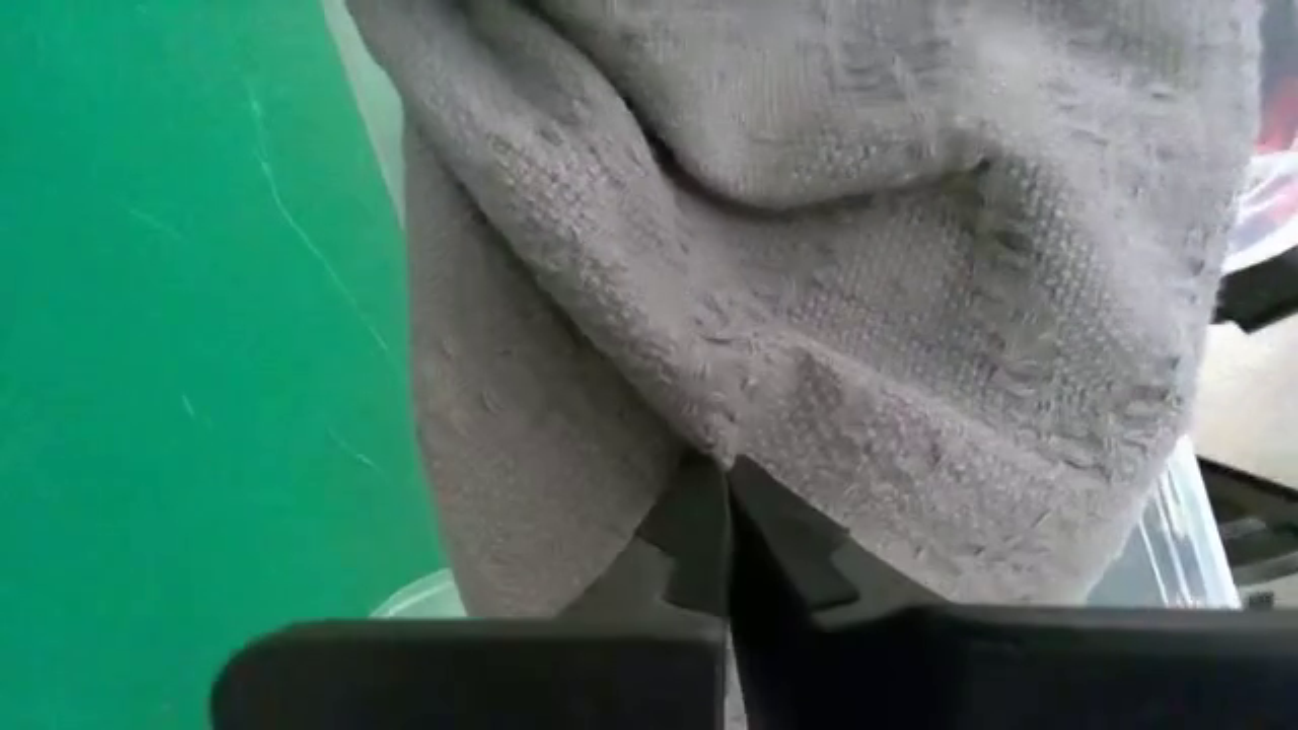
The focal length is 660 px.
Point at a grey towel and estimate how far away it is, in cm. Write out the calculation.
Location: (852, 264)
Edges: (412, 308), (1213, 308)
Apparent span = 1213 - 412 = 801 px
Physical span ≈ 14.3 cm
Depth = focal length × physical span / apparent span = 660 × 14.3 / 801 = 11.8 cm
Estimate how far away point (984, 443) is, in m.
0.112
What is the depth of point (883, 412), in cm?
10.8
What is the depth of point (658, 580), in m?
0.065
